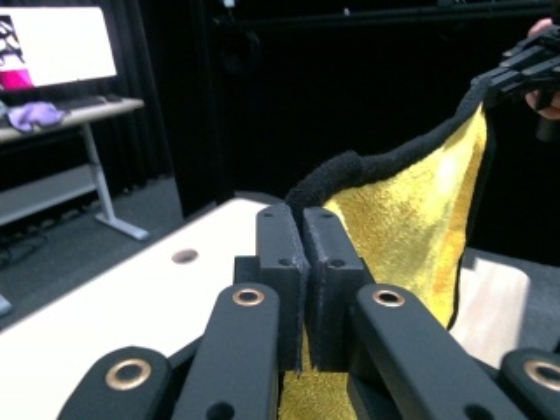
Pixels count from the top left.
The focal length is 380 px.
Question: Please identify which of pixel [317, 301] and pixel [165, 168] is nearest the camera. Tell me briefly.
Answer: Pretty sure it's pixel [317, 301].

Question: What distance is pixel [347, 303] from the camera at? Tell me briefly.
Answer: Estimated at 0.08 metres.

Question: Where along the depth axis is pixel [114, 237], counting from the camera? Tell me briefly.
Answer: The depth is 2.21 metres.

